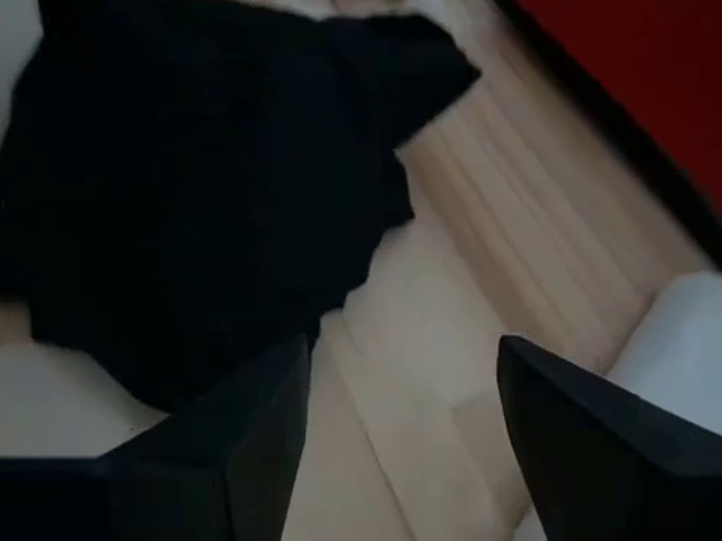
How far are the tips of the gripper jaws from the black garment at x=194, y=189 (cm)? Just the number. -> 13.1
